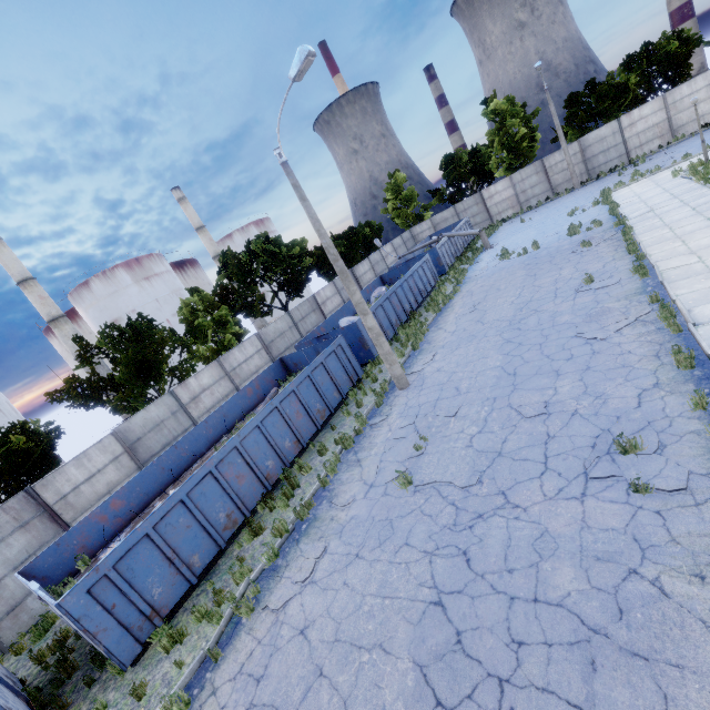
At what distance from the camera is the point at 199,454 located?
1391 cm

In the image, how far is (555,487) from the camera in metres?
6.42

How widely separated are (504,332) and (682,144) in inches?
1063

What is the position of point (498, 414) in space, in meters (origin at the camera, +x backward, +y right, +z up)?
(-9.09, 3.68, -1.52)

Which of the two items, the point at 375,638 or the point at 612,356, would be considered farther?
the point at 612,356

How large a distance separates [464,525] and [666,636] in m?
3.04

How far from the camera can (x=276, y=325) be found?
22.0 meters

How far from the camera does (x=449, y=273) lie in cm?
2625

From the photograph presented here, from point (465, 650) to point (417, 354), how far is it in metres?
11.5

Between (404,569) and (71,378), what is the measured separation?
19190mm

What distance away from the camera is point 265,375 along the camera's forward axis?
1727cm

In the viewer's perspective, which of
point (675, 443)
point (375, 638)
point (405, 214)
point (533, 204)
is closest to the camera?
point (375, 638)

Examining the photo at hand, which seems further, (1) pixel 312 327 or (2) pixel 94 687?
(1) pixel 312 327

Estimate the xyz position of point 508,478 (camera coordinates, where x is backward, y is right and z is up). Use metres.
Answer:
(-7.12, 3.08, -2.48)

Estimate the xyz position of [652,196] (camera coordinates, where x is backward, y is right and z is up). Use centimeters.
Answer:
(-1869, 1568, 832)

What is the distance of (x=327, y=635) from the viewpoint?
20.0 ft

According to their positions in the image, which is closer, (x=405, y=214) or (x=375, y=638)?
(x=375, y=638)

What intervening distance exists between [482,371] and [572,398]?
3420 millimetres

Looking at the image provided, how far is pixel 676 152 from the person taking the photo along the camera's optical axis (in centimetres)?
2503

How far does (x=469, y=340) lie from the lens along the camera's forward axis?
46.4 ft

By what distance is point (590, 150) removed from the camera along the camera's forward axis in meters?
30.8

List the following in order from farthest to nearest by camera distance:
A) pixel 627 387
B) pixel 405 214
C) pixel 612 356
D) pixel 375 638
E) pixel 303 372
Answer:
pixel 405 214, pixel 303 372, pixel 612 356, pixel 627 387, pixel 375 638

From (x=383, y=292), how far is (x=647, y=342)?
17310 millimetres
